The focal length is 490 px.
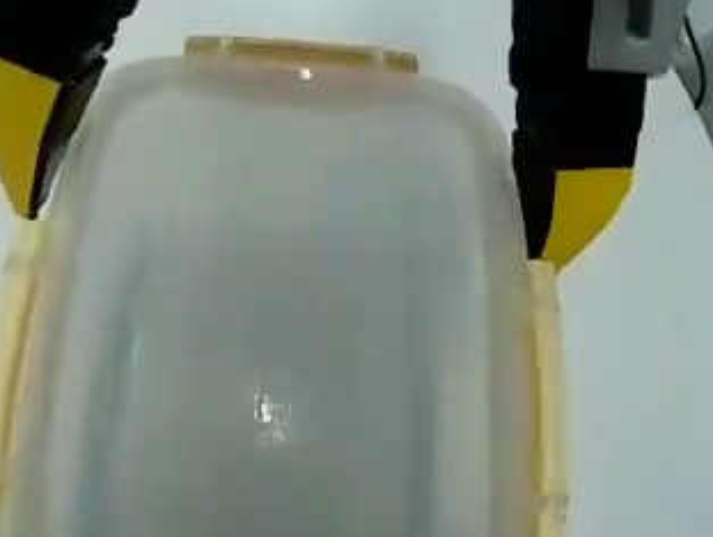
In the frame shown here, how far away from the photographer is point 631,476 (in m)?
0.16

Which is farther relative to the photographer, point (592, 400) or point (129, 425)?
point (592, 400)

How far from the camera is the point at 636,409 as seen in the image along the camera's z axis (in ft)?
0.55

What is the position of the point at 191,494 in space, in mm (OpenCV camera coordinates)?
(-48, 67, 128)

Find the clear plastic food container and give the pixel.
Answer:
(269,421)

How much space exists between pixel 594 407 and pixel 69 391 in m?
0.19

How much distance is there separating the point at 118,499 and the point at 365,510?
0.08m

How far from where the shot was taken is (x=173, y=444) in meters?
0.13

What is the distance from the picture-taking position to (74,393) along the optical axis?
13.0 cm

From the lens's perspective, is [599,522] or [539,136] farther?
[599,522]

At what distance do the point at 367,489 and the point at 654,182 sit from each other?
8.56 inches

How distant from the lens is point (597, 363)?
6.80 inches

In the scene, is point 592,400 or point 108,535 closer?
point 108,535

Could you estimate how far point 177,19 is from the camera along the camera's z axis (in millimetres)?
212

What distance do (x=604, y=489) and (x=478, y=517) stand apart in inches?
2.25

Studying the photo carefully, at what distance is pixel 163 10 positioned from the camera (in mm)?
214

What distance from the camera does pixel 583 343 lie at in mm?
175

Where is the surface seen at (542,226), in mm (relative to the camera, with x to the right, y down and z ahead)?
(41, -10, 103)
